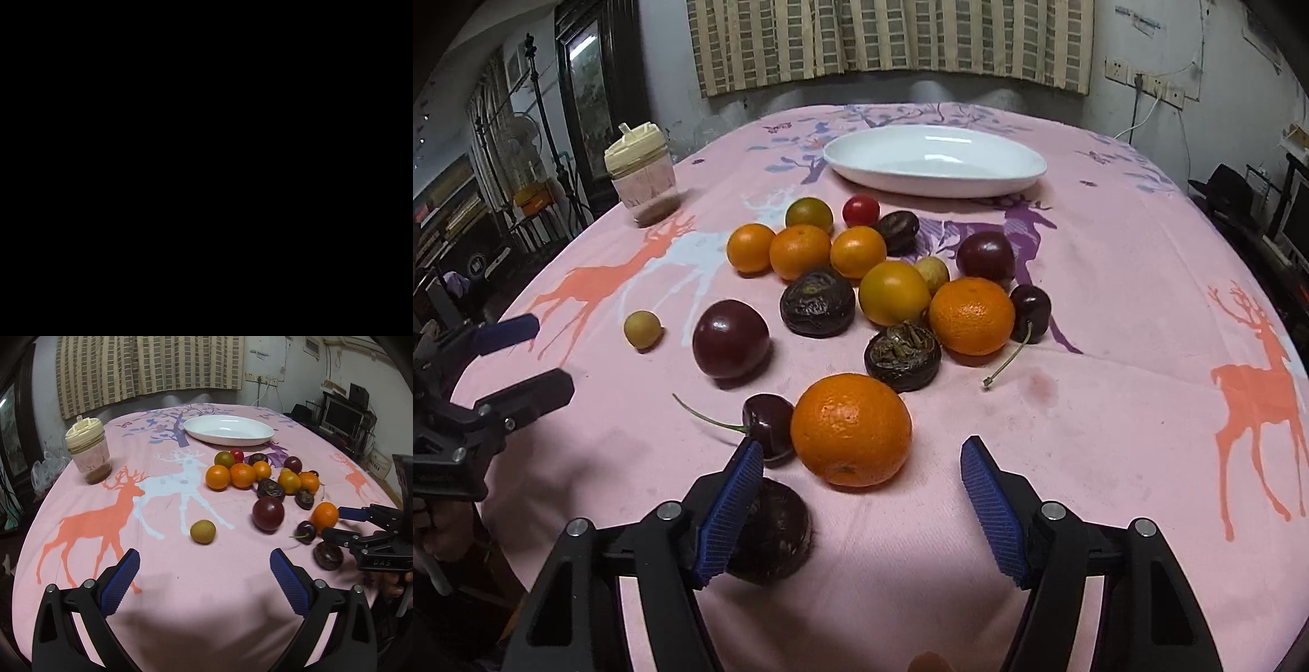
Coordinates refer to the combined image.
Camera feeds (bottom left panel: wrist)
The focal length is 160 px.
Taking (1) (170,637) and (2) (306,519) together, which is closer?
(1) (170,637)

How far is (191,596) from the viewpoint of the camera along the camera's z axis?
0.434 feet

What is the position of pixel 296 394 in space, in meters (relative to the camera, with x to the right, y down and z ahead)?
(0.908, -1.109, 1.082)

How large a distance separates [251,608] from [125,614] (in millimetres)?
121

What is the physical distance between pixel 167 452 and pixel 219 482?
0.17 m

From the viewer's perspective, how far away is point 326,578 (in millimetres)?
130

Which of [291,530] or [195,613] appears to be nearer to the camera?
[195,613]

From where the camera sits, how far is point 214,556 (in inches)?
6.49

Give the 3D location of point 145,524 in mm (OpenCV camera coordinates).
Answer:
(-76, 24, 194)

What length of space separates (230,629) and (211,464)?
0.27 metres

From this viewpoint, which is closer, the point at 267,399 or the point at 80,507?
the point at 80,507

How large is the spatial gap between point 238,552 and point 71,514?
26.6 centimetres

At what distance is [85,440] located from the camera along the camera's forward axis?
0.20m

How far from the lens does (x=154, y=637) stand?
0.10 meters

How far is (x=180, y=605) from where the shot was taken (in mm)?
126

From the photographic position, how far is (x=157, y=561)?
0.520ft

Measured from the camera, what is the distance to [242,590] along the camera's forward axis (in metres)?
0.14
